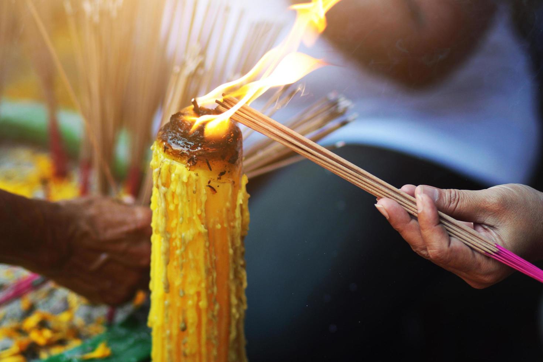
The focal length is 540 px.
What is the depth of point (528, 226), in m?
0.385
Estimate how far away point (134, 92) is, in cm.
62.5
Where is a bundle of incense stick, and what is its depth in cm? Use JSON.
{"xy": [300, 123], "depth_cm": 49.4}
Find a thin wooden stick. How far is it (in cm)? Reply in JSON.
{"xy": [349, 172], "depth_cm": 35.7}
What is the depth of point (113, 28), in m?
0.576
